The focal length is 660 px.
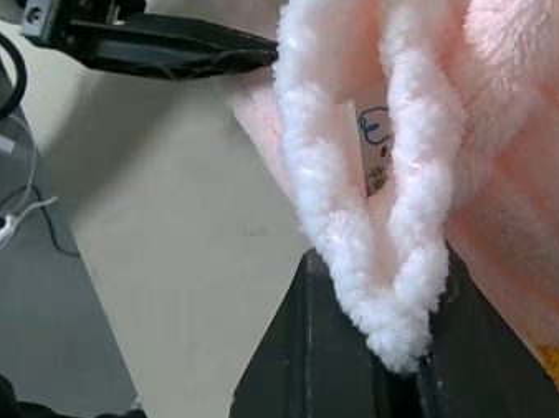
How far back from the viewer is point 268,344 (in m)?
0.068

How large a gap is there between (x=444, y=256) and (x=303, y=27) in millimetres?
32

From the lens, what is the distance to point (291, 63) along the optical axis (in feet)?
0.255

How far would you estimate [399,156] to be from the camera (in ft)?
0.239

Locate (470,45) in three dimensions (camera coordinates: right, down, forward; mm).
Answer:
(25, -22, 86)

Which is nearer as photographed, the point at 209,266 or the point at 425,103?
the point at 425,103

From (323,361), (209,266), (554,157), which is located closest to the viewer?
(323,361)

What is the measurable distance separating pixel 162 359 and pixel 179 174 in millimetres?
74

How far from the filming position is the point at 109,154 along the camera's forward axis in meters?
0.303

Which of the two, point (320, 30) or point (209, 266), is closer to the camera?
point (320, 30)

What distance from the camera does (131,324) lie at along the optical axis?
0.822 feet

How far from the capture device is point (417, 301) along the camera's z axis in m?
0.066

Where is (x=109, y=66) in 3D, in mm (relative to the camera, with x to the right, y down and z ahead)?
(-62, -53, 244)

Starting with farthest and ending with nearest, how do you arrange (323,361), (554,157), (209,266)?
(209,266), (554,157), (323,361)

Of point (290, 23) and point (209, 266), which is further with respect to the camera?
point (209, 266)

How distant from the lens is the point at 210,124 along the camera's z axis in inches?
10.27

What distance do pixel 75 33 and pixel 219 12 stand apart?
66 mm

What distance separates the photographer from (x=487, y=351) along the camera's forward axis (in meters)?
0.064

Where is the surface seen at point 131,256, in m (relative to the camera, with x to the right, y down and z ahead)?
(-0.059, 0.019, 0.265)

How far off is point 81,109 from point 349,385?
303 millimetres

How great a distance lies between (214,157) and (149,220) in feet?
0.128

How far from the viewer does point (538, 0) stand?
0.085m

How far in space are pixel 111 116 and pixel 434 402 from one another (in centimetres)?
27.9
